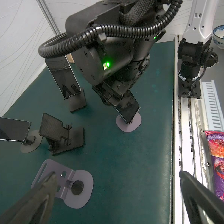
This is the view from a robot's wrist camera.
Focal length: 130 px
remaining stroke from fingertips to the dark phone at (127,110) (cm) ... 25
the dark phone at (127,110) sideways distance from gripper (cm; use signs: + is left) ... -3
